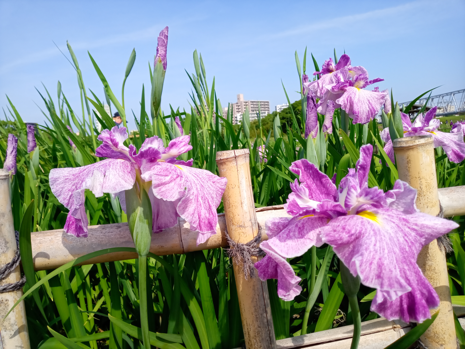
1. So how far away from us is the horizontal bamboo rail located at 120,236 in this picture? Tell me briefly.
Roughly 435 mm from the viewpoint.
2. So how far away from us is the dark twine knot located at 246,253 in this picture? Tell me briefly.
Roughly 423 mm from the viewpoint.
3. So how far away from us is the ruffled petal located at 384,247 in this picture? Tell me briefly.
Roughly 256 mm from the viewpoint.
